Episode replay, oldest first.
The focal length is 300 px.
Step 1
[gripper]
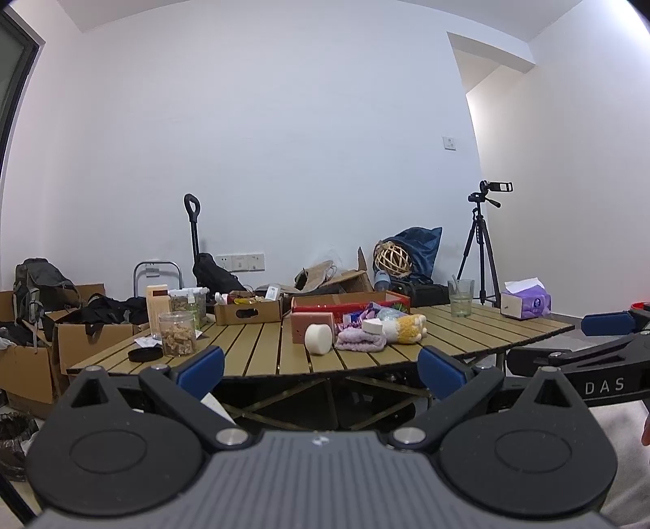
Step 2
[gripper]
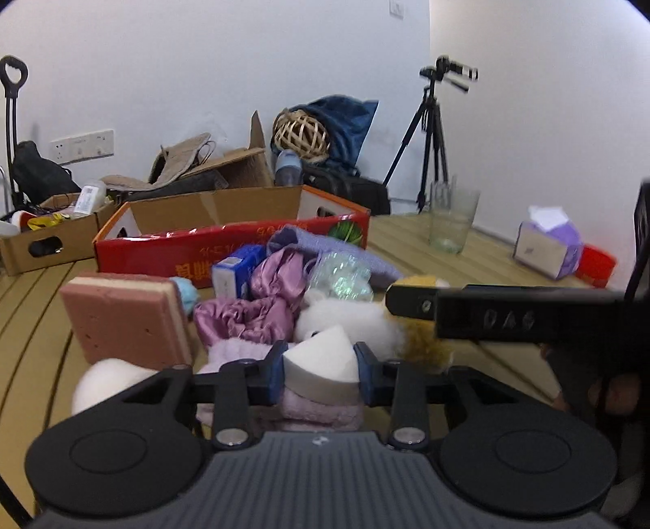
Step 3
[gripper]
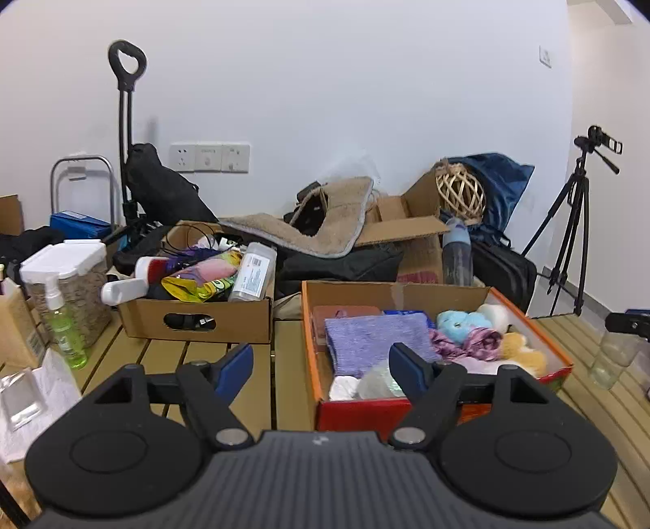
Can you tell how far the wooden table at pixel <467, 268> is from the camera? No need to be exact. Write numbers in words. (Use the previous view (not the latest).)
forty-one centimetres
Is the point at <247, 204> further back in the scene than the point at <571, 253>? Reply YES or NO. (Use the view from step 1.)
NO
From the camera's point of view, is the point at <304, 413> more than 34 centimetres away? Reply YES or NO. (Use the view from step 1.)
YES
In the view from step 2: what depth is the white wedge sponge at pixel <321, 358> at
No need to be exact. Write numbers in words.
thirteen centimetres
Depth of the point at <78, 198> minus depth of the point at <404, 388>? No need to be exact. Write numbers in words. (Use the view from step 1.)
eighty centimetres
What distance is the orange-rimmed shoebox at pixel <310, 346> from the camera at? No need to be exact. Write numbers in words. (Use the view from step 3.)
twenty-nine centimetres
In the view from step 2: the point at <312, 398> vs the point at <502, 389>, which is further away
the point at <312, 398>
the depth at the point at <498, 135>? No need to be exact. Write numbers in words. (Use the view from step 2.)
one hundred fifty-five centimetres
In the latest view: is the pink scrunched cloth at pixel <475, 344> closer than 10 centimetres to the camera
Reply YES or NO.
NO
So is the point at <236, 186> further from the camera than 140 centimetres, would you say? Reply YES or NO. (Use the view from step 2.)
NO
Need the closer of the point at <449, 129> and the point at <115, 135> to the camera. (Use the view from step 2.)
the point at <115, 135>
